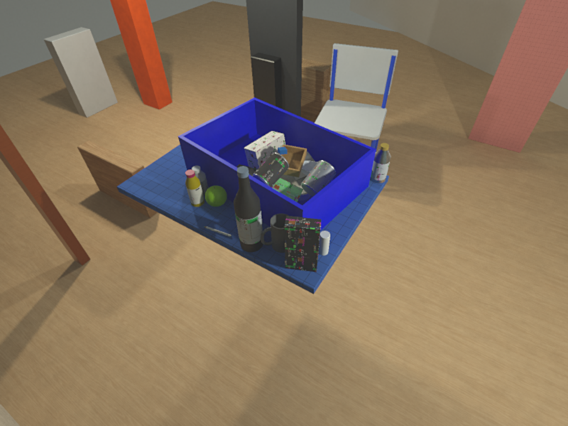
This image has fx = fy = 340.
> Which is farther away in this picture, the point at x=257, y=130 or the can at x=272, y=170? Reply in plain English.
Comparing the point at x=257, y=130 with the can at x=272, y=170, the object at greater depth is the point at x=257, y=130.
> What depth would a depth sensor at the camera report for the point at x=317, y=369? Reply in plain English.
From the lens, the point at x=317, y=369 is about 1.62 metres away.
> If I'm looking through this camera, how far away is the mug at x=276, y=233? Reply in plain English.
From the lens, the mug at x=276, y=233 is about 1.03 metres away.
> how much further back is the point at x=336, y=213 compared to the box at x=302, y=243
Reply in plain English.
The depth of the point at x=336, y=213 exceeds that of the box at x=302, y=243 by 0.24 metres.
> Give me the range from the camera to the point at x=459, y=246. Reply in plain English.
The depth of the point at x=459, y=246 is 2.13 metres.
